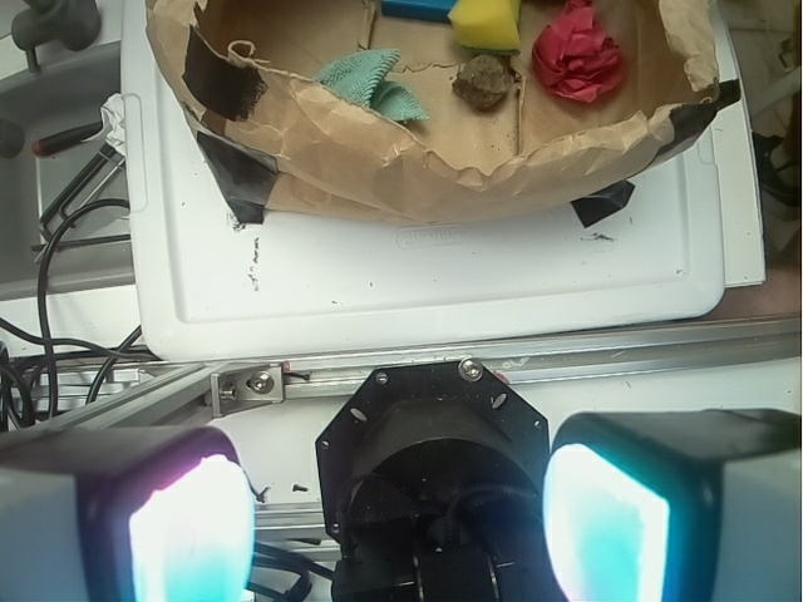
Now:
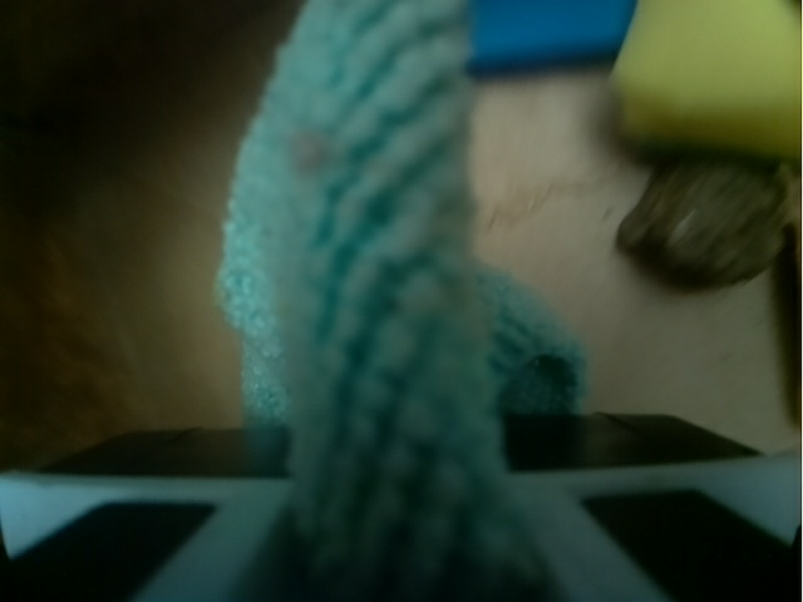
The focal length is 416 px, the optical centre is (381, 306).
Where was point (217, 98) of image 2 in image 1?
out of view
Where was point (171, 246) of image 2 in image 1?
[274, 42]
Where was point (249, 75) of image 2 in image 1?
out of view
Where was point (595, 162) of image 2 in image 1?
[452, 57]
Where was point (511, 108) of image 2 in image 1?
[426, 29]
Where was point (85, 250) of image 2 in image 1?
[234, 33]
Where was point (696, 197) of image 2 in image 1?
[472, 60]
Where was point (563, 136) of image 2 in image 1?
[443, 44]
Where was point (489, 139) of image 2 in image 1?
[415, 38]
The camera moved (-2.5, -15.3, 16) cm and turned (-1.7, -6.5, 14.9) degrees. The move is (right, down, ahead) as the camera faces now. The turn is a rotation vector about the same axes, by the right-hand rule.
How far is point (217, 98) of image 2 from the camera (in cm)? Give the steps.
Match in image 1: out of view, so can't triangulate
Depth by eye ~ 11.8 cm
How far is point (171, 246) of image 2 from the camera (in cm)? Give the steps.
Match in image 1: (274, 42)
Lens distortion: too large to triangulate
Depth by eye ~ 12.4 cm
